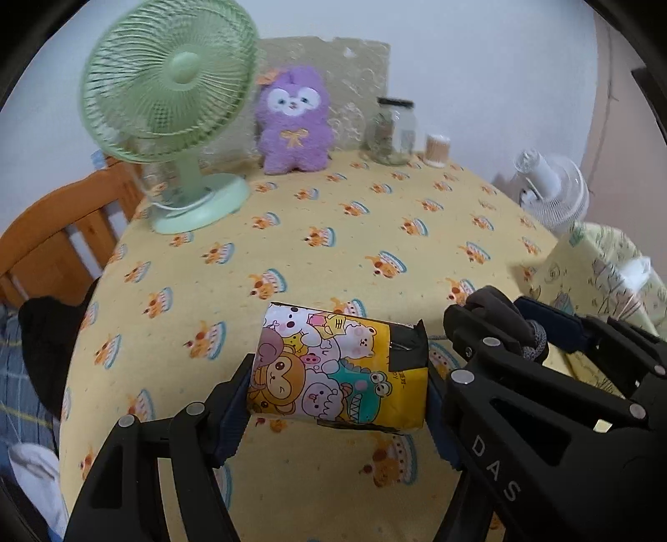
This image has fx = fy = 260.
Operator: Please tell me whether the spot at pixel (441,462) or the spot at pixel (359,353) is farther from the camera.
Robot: the spot at pixel (441,462)
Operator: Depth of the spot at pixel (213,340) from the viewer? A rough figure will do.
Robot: around 19 cm
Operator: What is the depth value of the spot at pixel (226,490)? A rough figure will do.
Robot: around 11 cm
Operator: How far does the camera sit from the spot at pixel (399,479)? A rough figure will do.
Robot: around 12 cm
